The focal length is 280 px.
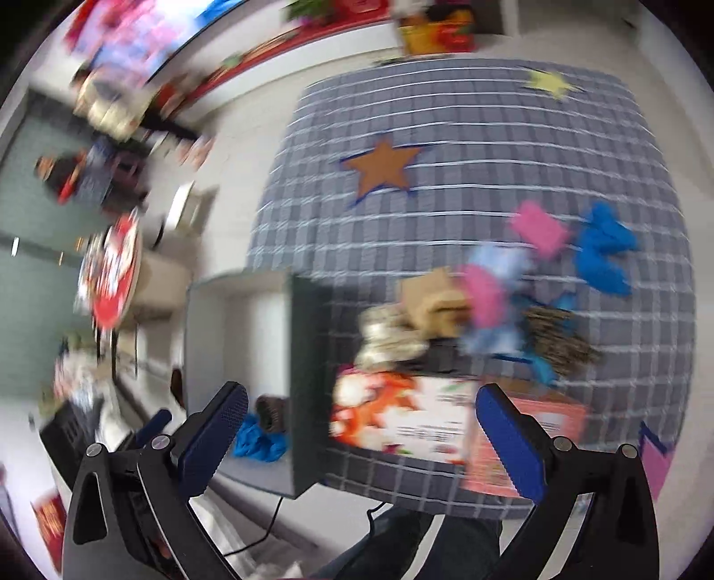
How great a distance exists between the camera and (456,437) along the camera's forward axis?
24.7cm

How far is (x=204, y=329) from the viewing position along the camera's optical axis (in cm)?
40.0

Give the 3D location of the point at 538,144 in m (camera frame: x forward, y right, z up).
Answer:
(0.302, 0.272, 0.245)

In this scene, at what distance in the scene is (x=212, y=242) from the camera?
1.361 meters

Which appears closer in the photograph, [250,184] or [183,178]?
[250,184]

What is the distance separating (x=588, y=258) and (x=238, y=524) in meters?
1.619

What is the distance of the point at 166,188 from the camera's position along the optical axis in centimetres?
180.8

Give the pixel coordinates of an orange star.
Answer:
(384, 167)

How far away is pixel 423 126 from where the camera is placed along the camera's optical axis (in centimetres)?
37.7

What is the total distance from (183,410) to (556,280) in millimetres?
1710

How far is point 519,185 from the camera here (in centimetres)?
31.1

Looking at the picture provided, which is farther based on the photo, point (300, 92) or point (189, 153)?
point (189, 153)

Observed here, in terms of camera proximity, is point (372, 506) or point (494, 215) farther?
point (372, 506)

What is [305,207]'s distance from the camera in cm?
43.4

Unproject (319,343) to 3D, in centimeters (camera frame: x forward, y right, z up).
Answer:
(37.1, -5.5, -5.3)

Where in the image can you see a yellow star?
(551, 83)

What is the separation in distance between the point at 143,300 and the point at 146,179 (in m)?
2.127

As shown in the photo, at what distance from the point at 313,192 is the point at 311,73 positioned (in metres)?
1.580

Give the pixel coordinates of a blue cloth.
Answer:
(603, 250)

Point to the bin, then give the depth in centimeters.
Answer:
[308,357], 33.6 centimeters

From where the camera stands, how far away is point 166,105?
148.9 cm
